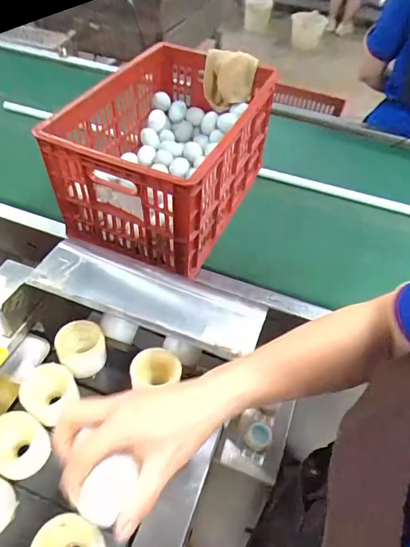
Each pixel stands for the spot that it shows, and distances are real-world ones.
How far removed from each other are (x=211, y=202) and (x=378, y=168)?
2.441 feet

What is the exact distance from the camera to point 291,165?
124.3 centimetres

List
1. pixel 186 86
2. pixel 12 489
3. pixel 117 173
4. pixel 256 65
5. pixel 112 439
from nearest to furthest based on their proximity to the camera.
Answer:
pixel 112 439, pixel 12 489, pixel 117 173, pixel 256 65, pixel 186 86

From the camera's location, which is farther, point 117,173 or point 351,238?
point 351,238

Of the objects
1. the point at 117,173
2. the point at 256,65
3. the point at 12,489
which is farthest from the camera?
the point at 256,65

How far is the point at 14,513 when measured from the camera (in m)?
0.409

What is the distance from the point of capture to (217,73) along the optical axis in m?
0.860

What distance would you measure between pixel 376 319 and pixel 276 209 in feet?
1.882

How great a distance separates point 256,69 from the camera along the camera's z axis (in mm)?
824

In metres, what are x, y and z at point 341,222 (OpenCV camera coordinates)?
(0.334, -0.125, 0.945)

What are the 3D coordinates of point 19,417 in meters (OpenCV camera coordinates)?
(-0.207, 0.160, 0.429)

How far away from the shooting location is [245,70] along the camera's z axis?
2.781 feet

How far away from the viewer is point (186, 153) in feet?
3.157

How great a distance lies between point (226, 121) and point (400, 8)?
0.447 metres

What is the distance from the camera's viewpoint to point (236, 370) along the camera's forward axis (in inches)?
14.01

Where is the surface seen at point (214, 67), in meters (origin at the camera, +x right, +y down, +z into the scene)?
(0.021, -0.450, 0.843)

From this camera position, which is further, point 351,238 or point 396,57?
point 396,57

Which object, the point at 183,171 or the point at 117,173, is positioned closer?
the point at 117,173

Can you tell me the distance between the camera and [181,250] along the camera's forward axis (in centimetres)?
69.2

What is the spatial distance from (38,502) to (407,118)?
114.1 centimetres

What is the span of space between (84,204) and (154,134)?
0.964 ft

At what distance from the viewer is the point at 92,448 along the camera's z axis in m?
0.320

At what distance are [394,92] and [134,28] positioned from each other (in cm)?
132.9
